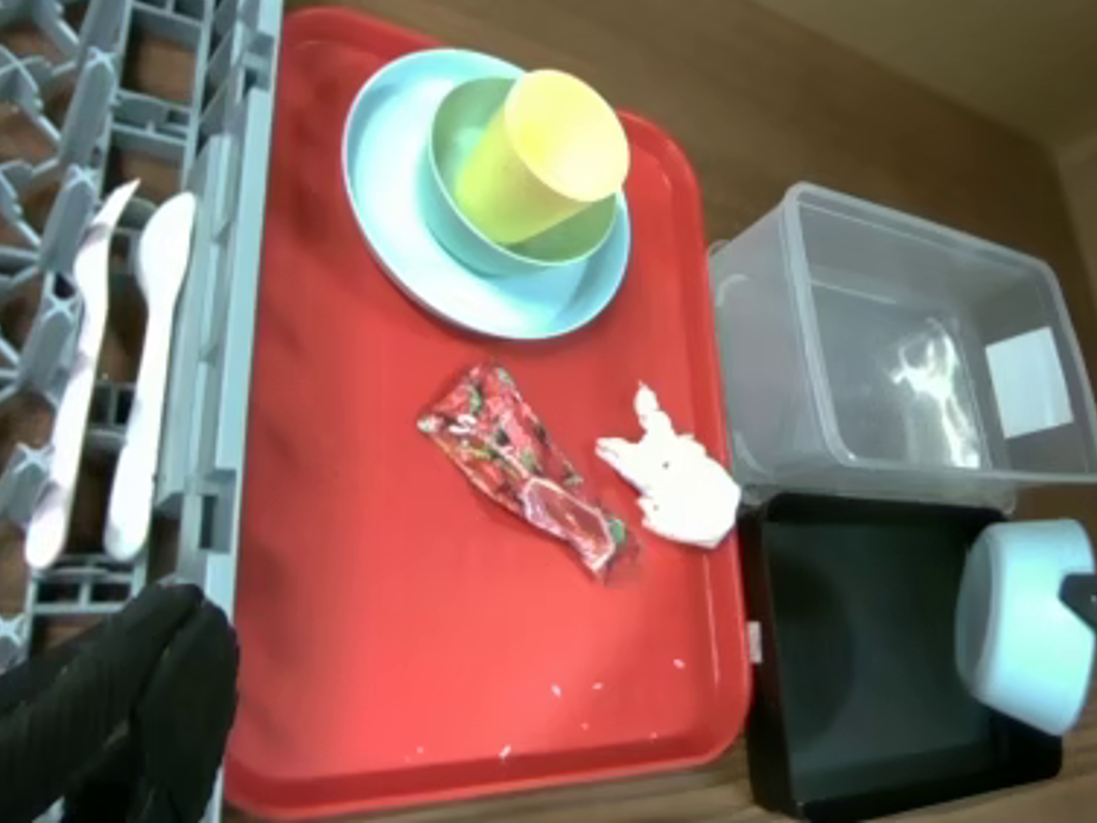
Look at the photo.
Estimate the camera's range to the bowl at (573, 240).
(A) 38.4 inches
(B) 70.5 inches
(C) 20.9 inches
(C) 20.9 inches
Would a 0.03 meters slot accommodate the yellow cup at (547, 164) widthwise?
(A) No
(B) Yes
(A) No
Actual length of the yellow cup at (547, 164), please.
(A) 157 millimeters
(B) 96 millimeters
(B) 96 millimeters
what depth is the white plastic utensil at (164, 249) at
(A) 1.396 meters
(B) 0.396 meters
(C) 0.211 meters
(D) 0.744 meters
(B) 0.396 meters
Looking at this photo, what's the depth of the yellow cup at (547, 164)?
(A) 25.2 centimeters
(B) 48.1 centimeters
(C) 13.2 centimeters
(B) 48.1 centimeters
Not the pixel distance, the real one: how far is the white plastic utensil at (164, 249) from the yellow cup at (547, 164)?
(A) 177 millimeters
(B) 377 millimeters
(A) 177 millimeters
